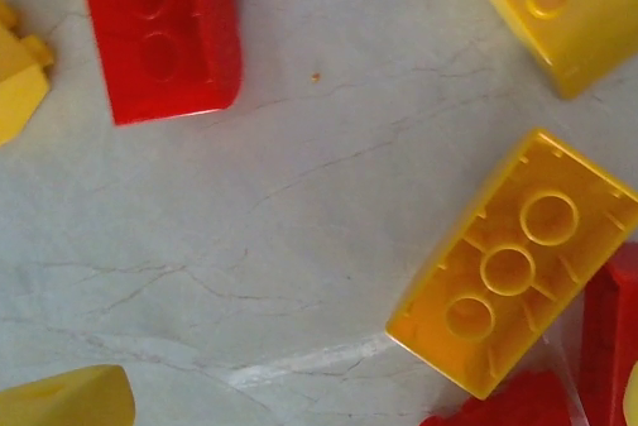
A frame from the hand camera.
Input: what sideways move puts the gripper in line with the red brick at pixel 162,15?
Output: Left 5.4 centimeters.
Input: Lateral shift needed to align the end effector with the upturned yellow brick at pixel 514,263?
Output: Right 3.4 centimeters.
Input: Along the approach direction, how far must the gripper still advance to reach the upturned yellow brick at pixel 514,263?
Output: ~3.6 centimeters.
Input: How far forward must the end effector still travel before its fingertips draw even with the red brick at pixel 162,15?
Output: ~6.4 centimeters.
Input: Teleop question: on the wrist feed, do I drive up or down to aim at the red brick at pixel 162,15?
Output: Up.
